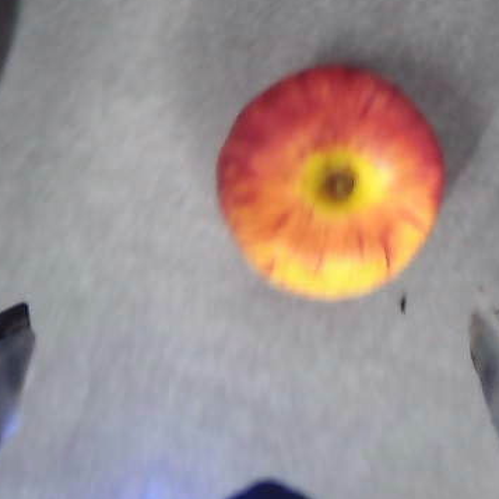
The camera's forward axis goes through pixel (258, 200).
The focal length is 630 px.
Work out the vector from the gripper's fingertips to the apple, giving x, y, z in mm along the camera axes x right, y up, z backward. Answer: [21, 35, -48]
